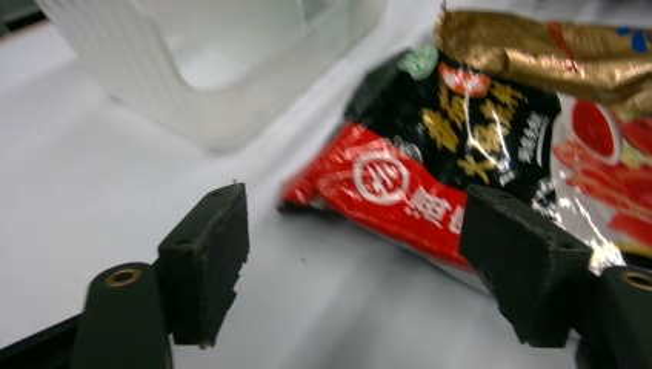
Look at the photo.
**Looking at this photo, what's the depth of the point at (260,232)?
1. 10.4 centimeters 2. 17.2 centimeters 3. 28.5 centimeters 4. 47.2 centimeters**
2

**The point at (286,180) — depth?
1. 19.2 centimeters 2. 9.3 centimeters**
1

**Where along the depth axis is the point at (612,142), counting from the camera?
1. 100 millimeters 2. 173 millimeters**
2

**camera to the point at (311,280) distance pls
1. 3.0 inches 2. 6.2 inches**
2

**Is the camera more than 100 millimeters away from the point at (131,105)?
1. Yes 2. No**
1

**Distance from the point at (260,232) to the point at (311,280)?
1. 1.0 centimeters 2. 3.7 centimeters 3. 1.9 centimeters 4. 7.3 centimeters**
2

